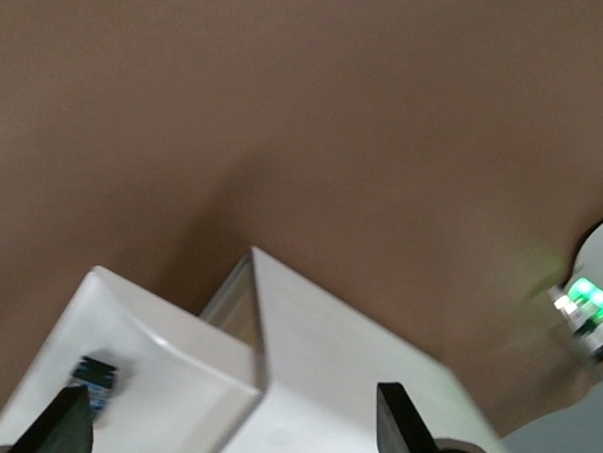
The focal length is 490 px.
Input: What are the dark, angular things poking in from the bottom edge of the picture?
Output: gripper fingers
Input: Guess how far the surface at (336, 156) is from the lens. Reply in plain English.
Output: Relative to the camera, the surface at (336, 156) sits at a depth of 59.6 cm.
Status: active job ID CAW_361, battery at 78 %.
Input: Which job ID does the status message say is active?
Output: CAW_361
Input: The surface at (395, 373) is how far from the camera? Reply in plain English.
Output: Measured from the camera, the surface at (395, 373) is 56.4 cm away.
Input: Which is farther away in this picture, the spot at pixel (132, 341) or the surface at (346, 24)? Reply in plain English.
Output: Of the spot at pixel (132, 341) and the surface at (346, 24), the one farther from the camera is the surface at (346, 24).
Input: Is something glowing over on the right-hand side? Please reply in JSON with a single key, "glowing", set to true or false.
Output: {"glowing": true}
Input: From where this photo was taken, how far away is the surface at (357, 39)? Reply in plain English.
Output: From the viewpoint of this photo, the surface at (357, 39) is 54.9 cm away.
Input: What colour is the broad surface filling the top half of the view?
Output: brown
